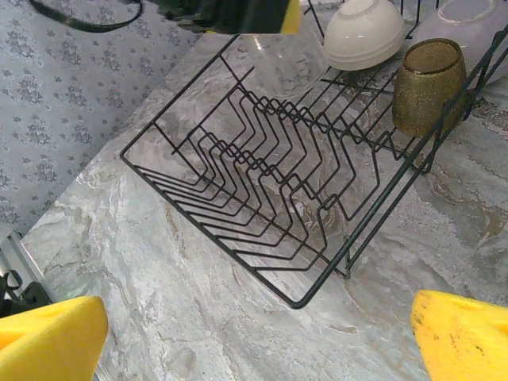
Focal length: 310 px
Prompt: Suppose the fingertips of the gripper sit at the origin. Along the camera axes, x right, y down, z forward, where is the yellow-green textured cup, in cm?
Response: 16.2, -14.2, 19.1

